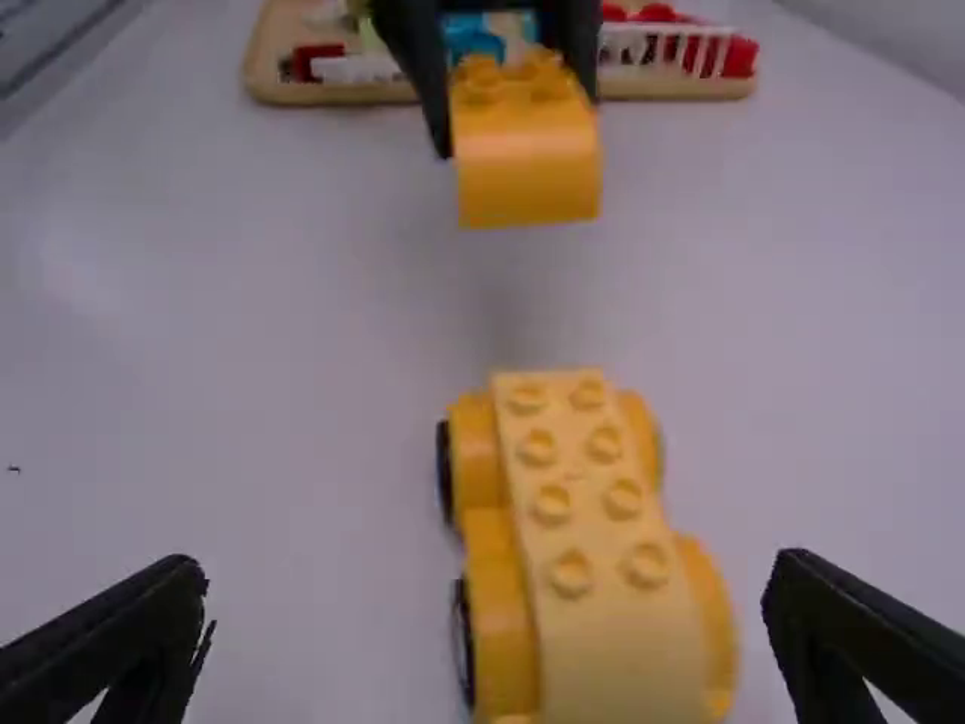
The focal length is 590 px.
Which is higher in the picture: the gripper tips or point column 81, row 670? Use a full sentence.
The gripper tips are higher in the picture.
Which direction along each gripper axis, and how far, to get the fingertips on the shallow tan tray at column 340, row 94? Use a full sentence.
It's 3.8 inches left, 2.6 inches up and 13.8 inches forward in the gripper's frame.
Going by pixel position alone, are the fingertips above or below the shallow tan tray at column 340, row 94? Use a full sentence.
The fingertips appear below the shallow tan tray at column 340, row 94 in the picture.
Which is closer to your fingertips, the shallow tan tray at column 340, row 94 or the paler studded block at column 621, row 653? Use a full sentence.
When the shallow tan tray at column 340, row 94 and the paler studded block at column 621, row 653 are compared by distance to the fingertips, the closer is the paler studded block.
